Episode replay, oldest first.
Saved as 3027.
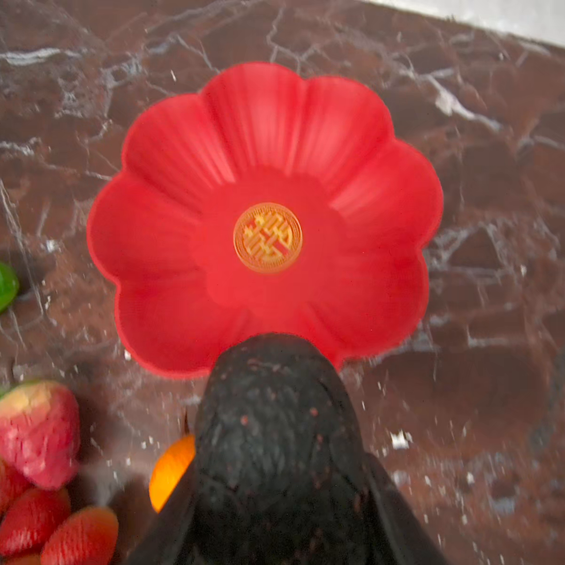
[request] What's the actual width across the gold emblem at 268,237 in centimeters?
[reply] 6.0
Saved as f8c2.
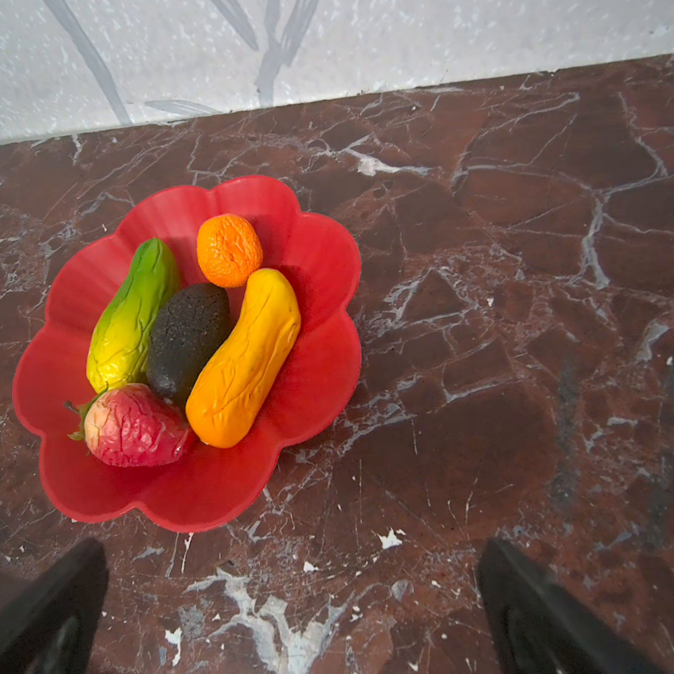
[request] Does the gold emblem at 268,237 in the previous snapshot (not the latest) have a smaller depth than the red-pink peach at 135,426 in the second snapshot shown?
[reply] nope
